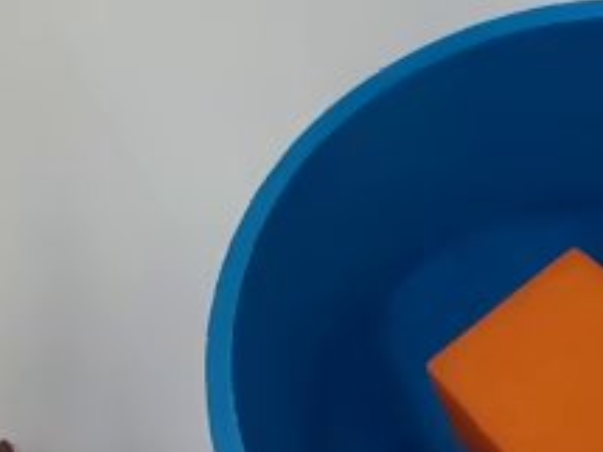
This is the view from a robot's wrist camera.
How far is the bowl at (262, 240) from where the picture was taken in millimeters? 209 millimeters
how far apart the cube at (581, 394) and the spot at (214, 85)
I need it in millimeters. 227 millimeters
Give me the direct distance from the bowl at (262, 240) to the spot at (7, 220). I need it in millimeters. 204 millimeters
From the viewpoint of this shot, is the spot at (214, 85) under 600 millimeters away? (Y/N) Y
